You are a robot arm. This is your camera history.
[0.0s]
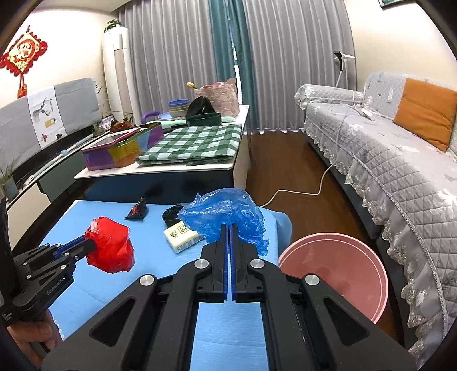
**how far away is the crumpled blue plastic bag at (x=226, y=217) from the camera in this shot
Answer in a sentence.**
Its depth is about 12.8 cm.

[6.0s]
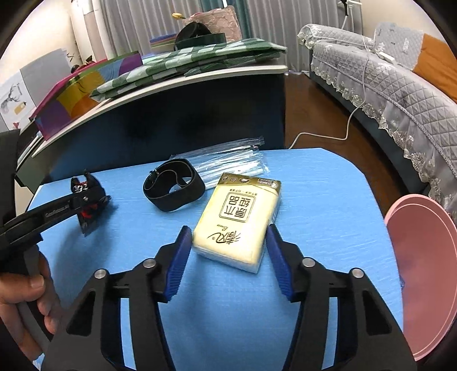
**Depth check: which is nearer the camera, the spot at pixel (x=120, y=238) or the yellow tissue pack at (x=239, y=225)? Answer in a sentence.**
The yellow tissue pack at (x=239, y=225) is in front.

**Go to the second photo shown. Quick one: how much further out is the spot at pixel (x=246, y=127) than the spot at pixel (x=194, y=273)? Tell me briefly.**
About 6.0 cm.

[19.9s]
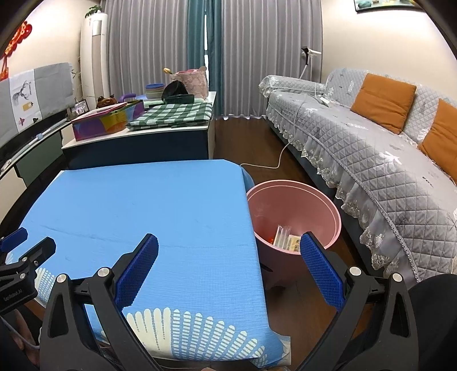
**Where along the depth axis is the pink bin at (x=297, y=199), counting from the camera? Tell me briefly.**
Estimated at 49.1 cm.

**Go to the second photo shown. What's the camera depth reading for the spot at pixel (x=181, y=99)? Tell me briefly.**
Maybe 16.3 cm.

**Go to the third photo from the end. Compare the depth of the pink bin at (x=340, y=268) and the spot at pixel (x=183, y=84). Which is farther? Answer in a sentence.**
My answer is the spot at pixel (x=183, y=84).

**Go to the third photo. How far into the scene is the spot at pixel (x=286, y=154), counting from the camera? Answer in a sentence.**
It's about 126.4 cm away.

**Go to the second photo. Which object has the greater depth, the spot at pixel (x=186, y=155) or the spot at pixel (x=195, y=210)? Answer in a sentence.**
The spot at pixel (x=186, y=155) lies farther out.

